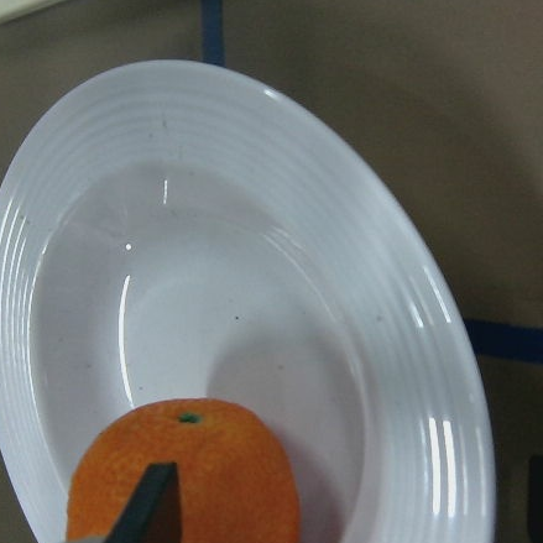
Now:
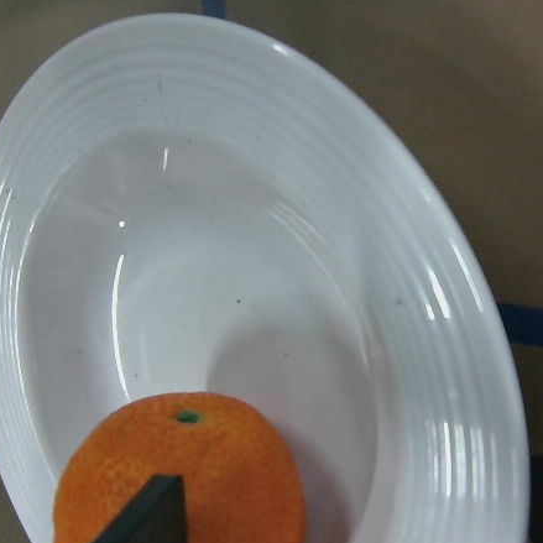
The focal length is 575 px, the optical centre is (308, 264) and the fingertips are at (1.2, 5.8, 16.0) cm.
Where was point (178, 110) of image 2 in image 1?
[181, 146]
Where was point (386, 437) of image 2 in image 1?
[372, 441]
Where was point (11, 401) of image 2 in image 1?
[23, 412]
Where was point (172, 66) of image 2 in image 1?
[174, 106]
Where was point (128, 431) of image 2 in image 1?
[133, 429]
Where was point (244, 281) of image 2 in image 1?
[241, 299]
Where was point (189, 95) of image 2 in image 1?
[190, 133]
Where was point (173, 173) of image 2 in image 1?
[175, 201]
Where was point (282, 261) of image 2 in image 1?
[277, 281]
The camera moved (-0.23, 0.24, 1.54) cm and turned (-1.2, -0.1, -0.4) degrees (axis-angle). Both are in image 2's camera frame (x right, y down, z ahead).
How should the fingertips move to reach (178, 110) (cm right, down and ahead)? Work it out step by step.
Same point in image 1: (181, 146)
Lens distortion: small
Corrected for the turn = (181, 146) rotated by (1.2, 0.1, 0.4) degrees = (182, 133)
Parallax in y = 133 − 110 = 23 px
Pixels from centre = 133 − 264 = -131 px
Depth = (focal length × move down − pixels from centre × move ahead) / parallax = (575 × 0.24 − (-131) × 1.54) / 23 = (138 − (-201.74)) / 23 = 339.74 / 23 = 14.8 cm
Right of the camera = (x − centre x) × depth / focal length = (178 − 308) × 14.8 / 575 = -3.3 cm
Down from the camera = (y − centre y) × depth / focal length = (110 − 264) × 14.8 / 575 = -4.0 cm
Offset = (right, down, depth) − fingertips = (-3.3, -4.0, 14.8) − (1.2, 5.8, 16.0) = (-4.5, -9.8, -1.2) cm
Would closing now pinch that exact spot? no
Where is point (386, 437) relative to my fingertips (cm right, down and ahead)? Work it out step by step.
Same point in image 1: (372, 441)
Lens distortion: small
Corrected for the turn = (372, 441) rotated by (1.2, 0.1, 0.4) degrees = (371, 428)
Parallax in x = 371 − 386 = -15 px
Pixels from centre = 371 − 308 = 63 px
Depth = (focal length × move right − pixels from centre × move ahead) / parallax = (575 × (-0.23) − 63 × 1.54) / (-15) = (-132.25 − 97.02) / (-15) = -229.27 / (-15) = 15.3 cm
Right of the camera = (x − centre x) × depth / focal length = (386 − 308) × 15.3 / 575 = 2.1 cm
Down from the camera = (y − centre y) × depth / focal length = (437 − 264) × 15.3 / 575 = 4.6 cm
Offset = (right, down, depth) − fingertips = (2.1, 4.6, 15.3) − (1.2, 5.8, 16.0) = (0.9, -1.2, -0.7) cm
Would closing now pinch that exact spot? maybe
